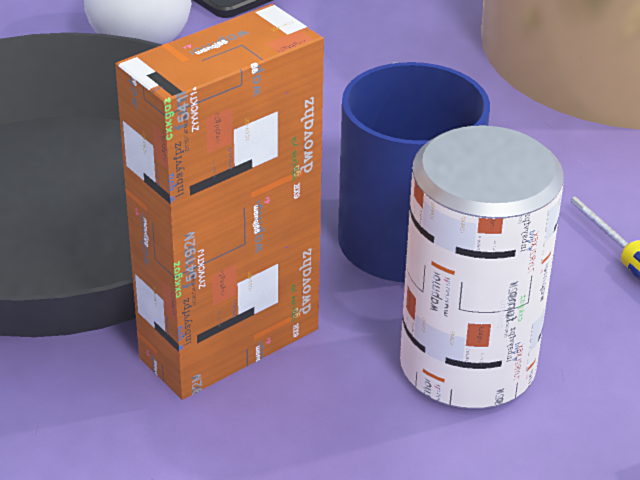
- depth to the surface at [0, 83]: 0.880 metres
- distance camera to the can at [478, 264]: 0.652 metres
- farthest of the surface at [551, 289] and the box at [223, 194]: the surface at [551, 289]
